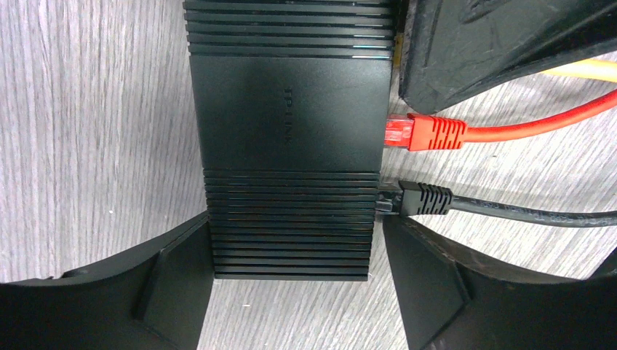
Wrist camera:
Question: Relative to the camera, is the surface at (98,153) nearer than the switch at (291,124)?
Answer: No

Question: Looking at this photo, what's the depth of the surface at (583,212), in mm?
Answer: 155 millimetres

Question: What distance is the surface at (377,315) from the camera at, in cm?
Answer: 18.1 centimetres

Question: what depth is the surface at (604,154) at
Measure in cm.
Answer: 14.2 centimetres

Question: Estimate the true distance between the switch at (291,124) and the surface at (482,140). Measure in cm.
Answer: 7.9 centimetres

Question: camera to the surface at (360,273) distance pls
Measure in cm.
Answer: 12.7 centimetres

